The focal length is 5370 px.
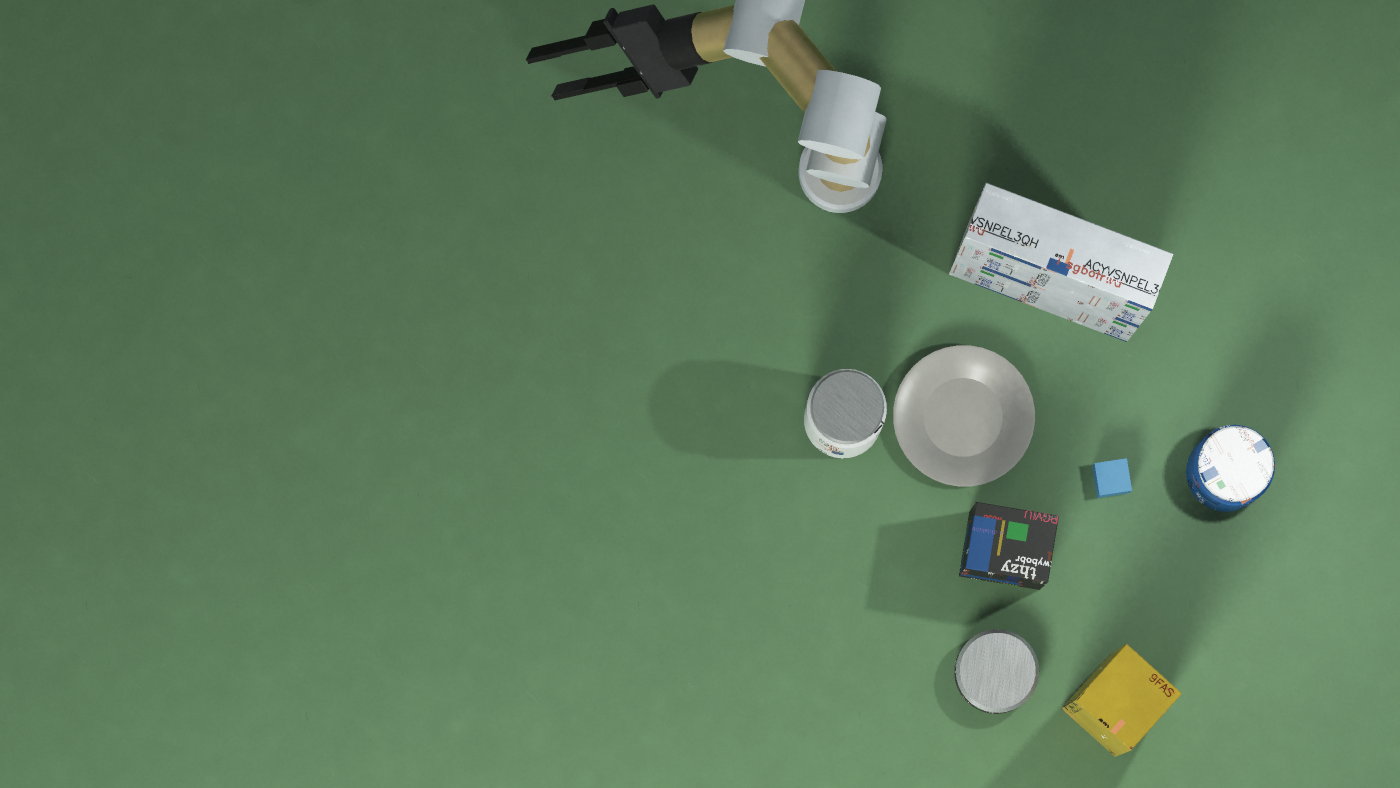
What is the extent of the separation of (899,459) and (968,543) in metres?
0.15

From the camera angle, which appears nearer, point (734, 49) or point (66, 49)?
point (734, 49)

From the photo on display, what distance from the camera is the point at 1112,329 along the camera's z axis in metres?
5.47

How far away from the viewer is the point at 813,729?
5478mm

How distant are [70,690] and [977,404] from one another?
97.2cm

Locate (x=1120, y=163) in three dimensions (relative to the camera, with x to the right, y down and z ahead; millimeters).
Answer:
(434, -238, 5539)

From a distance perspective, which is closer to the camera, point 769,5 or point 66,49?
point 769,5

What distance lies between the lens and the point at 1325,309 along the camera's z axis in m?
5.53

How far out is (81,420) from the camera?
5.50 meters

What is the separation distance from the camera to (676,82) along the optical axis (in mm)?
5308

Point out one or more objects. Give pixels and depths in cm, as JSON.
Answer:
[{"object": "plate", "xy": [964, 415], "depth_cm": 550.7}, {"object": "box", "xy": [1121, 700], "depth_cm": 529.4}]

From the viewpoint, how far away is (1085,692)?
17.370 ft

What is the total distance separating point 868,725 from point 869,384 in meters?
0.36

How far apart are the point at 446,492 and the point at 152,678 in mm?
354

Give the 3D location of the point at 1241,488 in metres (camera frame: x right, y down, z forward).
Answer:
(0.544, 0.095, 5.397)

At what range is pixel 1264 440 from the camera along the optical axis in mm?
5403

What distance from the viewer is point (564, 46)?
5341 millimetres
